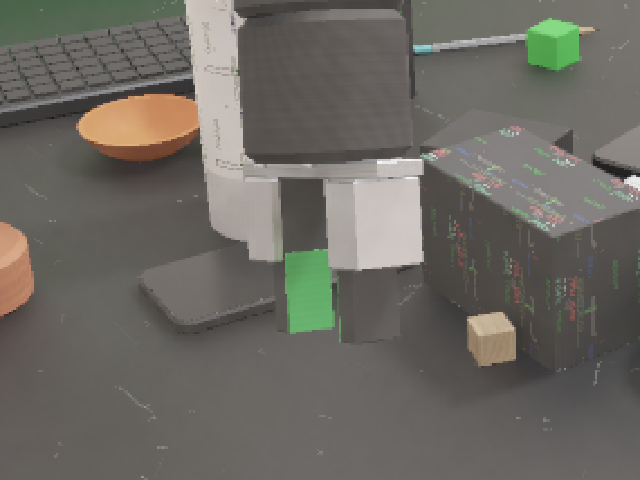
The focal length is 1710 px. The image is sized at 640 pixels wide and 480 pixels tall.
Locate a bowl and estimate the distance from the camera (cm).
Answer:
(142, 126), 117.0 cm

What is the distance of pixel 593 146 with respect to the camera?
3.608 ft

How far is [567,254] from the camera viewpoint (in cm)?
83.1

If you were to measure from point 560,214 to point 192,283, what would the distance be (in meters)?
0.224

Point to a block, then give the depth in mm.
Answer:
(492, 339), 863 mm

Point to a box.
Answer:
[540,245]

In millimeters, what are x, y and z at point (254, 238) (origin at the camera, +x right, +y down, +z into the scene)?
(-24, 0, 633)

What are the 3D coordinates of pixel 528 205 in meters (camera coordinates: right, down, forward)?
(0.105, -0.017, 0.854)

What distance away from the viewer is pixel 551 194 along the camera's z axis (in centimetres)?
86.4

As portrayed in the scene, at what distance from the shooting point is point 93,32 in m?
1.314

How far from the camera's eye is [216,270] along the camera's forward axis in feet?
3.177

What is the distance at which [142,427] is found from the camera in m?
0.845

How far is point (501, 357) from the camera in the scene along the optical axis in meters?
0.869

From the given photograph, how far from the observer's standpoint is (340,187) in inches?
22.75
